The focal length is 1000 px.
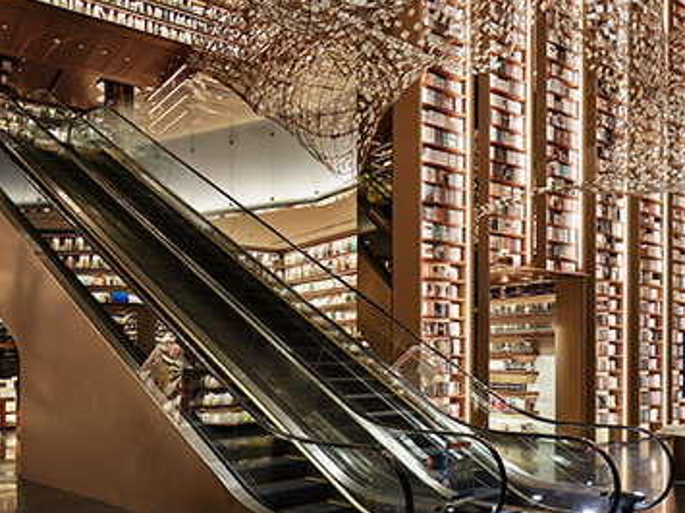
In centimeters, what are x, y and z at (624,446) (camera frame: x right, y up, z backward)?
(204, -137, -725)

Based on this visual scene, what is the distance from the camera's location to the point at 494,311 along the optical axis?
14.2 metres

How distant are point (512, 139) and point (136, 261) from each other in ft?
16.9

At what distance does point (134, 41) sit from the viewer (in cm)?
1675

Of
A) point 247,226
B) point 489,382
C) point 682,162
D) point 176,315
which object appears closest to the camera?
point 682,162

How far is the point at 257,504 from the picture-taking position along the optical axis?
640 centimetres

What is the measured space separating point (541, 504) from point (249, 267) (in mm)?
3846

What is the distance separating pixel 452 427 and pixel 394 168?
3739 millimetres

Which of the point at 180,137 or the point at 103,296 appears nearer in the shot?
the point at 103,296

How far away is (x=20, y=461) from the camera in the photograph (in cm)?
865

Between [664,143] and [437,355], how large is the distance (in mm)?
2951

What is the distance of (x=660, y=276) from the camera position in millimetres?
14374

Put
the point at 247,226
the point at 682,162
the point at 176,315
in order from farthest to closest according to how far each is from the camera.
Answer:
the point at 247,226
the point at 176,315
the point at 682,162

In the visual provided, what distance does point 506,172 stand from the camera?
11.9 m

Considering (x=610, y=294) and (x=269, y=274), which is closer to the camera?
(x=269, y=274)

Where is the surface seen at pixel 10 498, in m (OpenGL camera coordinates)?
(-2.49, -1.81, -7.82)

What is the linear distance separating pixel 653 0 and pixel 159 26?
13.2 meters

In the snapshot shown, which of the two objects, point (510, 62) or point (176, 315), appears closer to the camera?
point (176, 315)

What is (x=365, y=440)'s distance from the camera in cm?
740

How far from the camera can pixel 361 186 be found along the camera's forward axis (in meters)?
11.5

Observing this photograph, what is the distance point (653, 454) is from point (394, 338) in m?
2.64

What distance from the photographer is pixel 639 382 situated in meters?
13.8

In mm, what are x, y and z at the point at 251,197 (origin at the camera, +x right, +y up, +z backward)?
(-1296, 855, -14416)
